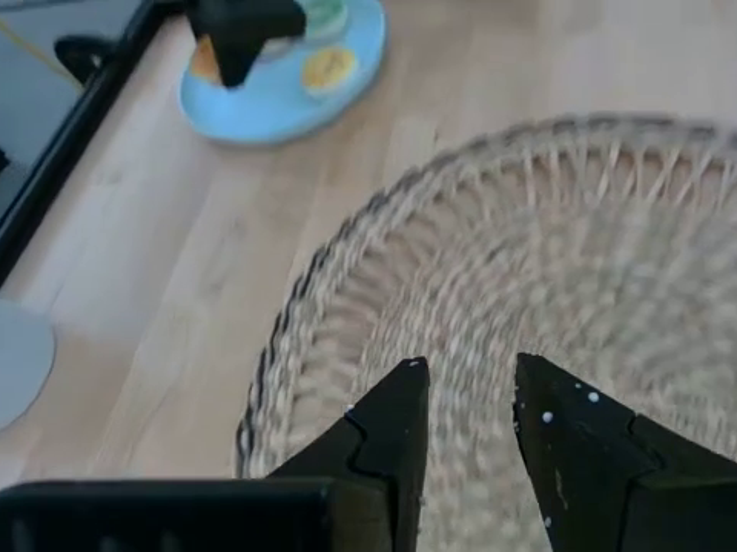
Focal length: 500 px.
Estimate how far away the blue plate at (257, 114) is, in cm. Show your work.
Real size ~ 17.1 cm
Edge pixels: (191, 124), (385, 42)
Size in the image = sqrt((385 - 191)**2 + (124 - 42)**2) = 211 px
Distance = focal length * real size / size in the image = 500 * 17.1 / 211 = 40.5 cm
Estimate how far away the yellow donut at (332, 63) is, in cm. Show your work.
Real size ~ 4.7 cm
Edge pixels: (307, 90), (348, 49)
Size in the image = sqrt((348 - 307)**2 + (90 - 49)**2) = 58 px
Distance = focal length * real size / size in the image = 500 * 4.7 / 58 = 40.5 cm
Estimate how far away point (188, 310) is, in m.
0.328
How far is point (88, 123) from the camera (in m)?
0.453
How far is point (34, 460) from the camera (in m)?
0.302
